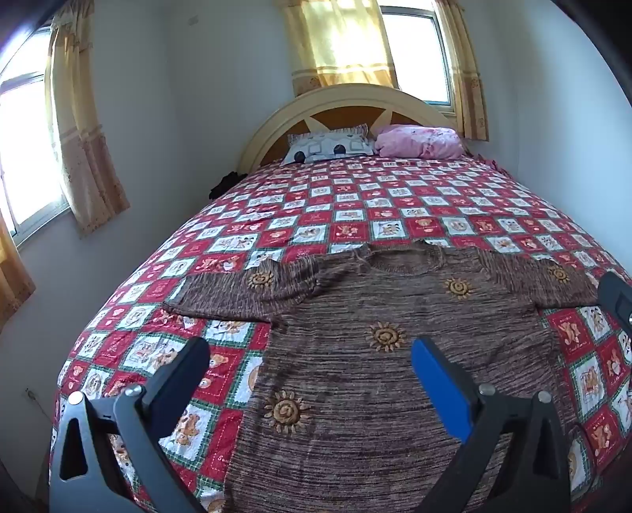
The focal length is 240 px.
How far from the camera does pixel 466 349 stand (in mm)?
241

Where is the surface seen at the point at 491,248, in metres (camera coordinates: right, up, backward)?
(0.399, 0.047, -0.416)

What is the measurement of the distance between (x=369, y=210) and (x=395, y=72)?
4.933ft

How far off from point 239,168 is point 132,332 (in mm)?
1762

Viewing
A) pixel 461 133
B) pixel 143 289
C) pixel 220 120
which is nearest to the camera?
pixel 143 289

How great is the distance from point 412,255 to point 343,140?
1.250m

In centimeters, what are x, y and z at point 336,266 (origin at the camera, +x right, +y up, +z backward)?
(5.2, 0.5, -44.2)

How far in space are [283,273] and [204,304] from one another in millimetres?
162

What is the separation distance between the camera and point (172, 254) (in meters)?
0.658

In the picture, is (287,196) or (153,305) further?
(287,196)

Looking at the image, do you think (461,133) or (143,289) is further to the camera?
(461,133)

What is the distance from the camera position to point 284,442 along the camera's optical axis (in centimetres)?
20.4

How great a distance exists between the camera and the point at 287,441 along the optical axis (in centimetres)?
20.5

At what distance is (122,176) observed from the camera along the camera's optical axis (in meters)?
1.140

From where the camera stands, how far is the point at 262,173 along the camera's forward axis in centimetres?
146.1

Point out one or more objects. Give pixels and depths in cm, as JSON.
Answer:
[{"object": "curved headboard", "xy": [348, 103], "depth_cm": 143.5}, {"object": "brown knitted sweater", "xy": [355, 355], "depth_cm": 28.5}]

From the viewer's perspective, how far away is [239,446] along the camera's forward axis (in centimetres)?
20.0

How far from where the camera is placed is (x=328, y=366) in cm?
27.8
